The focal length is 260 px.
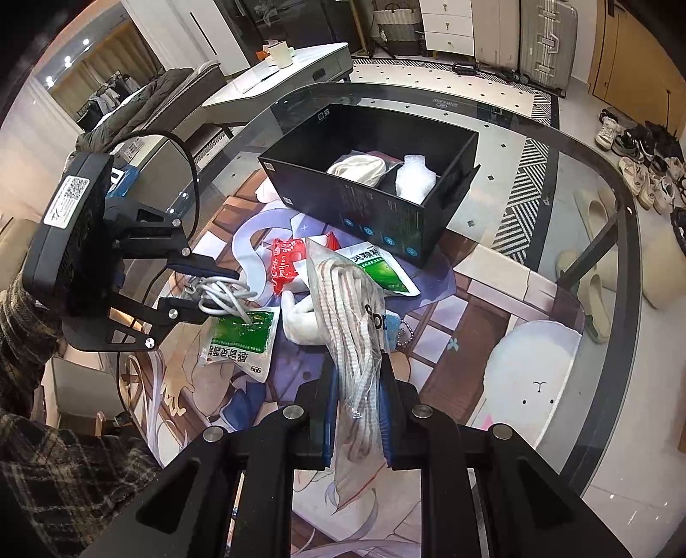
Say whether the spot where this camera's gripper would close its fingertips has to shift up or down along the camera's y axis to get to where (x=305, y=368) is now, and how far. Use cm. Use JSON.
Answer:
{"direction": "down", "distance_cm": 2.3}

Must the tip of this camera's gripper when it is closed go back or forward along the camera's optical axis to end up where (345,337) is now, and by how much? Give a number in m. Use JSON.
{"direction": "back", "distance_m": 0.020}

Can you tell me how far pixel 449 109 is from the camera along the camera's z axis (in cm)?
33.1

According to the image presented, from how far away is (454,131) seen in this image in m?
0.197

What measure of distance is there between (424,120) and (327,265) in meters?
0.197

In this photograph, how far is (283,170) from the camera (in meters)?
0.215

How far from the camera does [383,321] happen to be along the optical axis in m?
0.120

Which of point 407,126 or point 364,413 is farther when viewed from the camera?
point 407,126

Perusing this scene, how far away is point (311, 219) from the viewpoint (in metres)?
0.270

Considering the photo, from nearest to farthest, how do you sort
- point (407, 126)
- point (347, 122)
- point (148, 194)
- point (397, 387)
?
point (397, 387) → point (407, 126) → point (347, 122) → point (148, 194)

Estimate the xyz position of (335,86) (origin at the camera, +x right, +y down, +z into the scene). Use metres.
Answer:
(-0.045, -0.446, 0.426)

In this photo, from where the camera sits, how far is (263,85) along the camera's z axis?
2.453ft

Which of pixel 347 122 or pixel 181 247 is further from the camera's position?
pixel 347 122

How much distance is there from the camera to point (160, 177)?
1.809 feet

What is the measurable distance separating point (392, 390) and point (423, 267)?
0.496 ft

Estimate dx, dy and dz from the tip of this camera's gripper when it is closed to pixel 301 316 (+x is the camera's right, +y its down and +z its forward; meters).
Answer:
(-0.042, -0.022, 0.068)

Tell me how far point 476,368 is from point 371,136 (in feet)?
0.874

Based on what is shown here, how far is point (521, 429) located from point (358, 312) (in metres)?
0.168

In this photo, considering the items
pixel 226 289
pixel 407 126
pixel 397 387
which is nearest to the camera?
pixel 397 387

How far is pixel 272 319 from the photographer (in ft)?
0.758

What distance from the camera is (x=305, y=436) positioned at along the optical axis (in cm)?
7.2

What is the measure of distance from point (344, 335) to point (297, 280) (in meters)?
0.125

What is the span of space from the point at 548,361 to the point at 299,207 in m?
0.282

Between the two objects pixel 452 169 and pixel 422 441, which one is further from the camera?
pixel 452 169

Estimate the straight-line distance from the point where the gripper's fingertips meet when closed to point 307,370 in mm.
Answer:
96

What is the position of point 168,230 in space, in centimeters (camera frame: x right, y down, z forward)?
(-15.1, -5.4, 16.7)

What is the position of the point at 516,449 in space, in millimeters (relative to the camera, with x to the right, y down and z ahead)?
(47, 44, 57)
